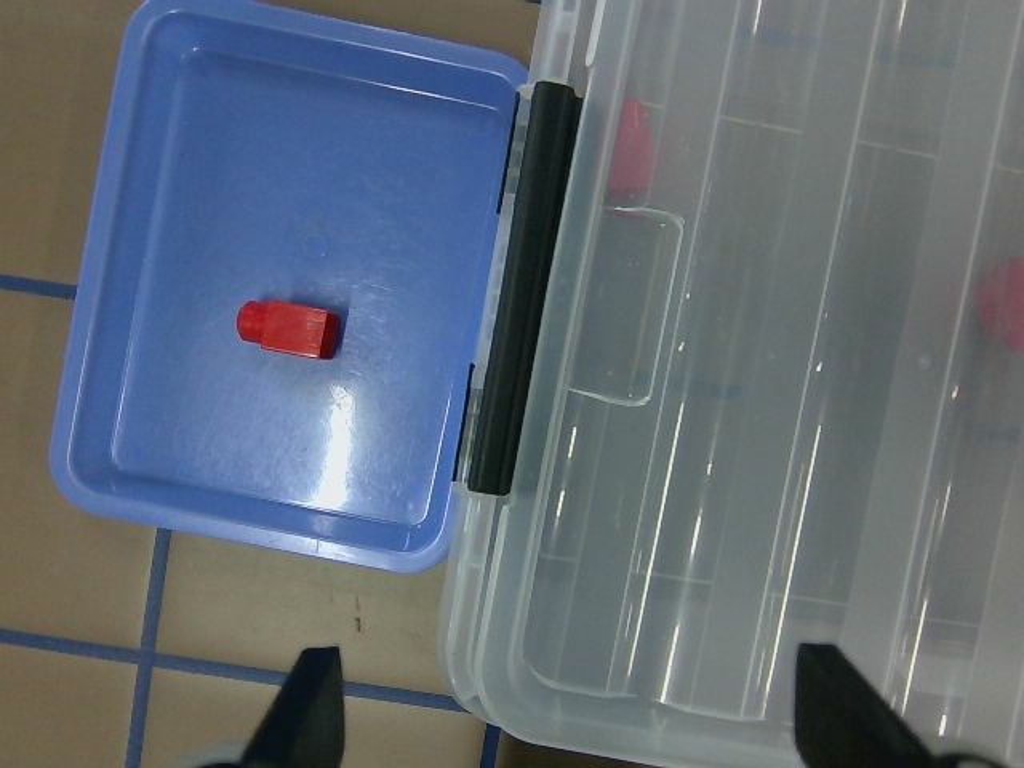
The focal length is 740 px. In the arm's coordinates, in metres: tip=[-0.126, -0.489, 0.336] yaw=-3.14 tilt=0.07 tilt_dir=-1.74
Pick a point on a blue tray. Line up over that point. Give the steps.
Blue tray: pixel (304, 159)
Going straight down, the gripper lands at: (529, 456)
Gap right in the picture ≈ -0.146 m
Gap up in the picture ≈ 0.198 m
Picture right, in the arm's axes = (cos(yaw), sin(yaw)) = (cos(-3.14), sin(-3.14)) = (-1.000, -0.002)
Picture up, in the arm's axes = (-sin(yaw), cos(yaw)) = (0.002, -1.000)
Move = gap right · picture right + gap up · picture up = -0.146 · (-1.000, -0.002) + 0.198 · (0.002, -1.000) = (0.146, -0.198) m
New position = tip + move = (-0.126, -0.489) + (0.146, -0.198) = (0.020, -0.687) m
Length of the move = √(0.146² + (-0.198)²) = 0.246 m
Lined up before the move (within 0.02 m)? 0.246 ≥ 0.02, so no
